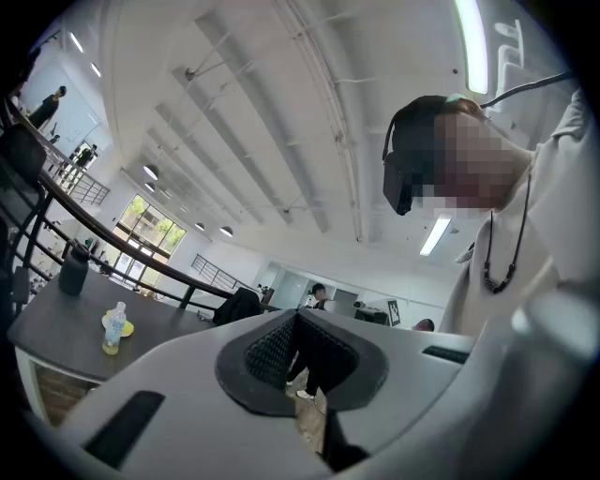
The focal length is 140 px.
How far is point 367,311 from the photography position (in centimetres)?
26.6
